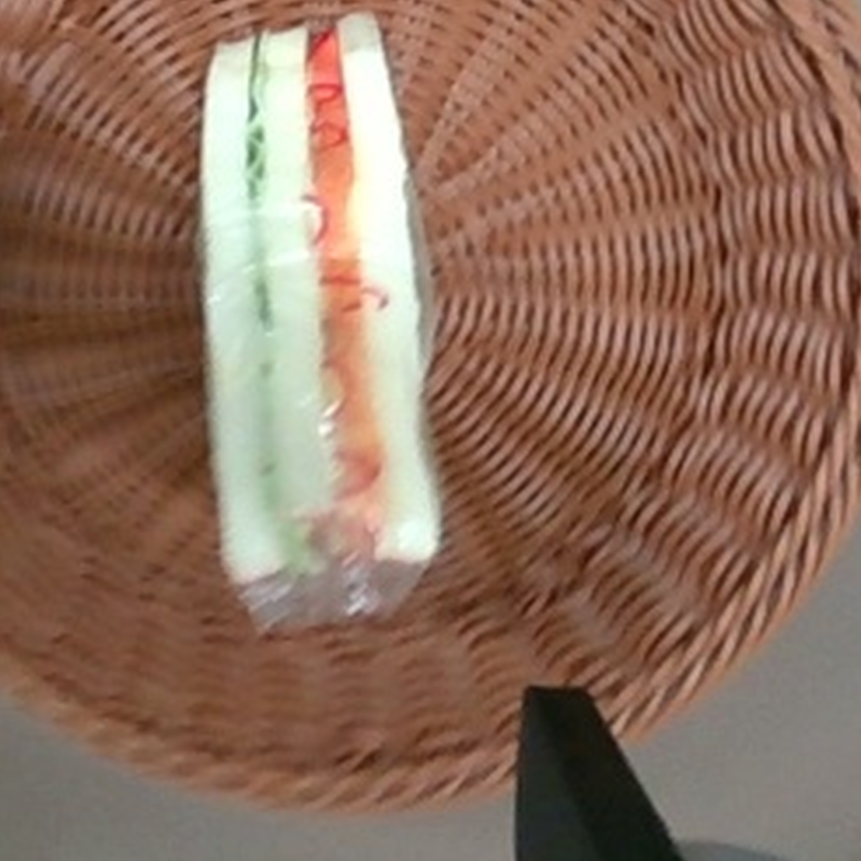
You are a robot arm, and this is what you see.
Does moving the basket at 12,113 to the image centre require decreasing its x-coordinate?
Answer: no
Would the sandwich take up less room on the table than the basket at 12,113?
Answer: yes
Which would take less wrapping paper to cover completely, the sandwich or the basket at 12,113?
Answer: the sandwich
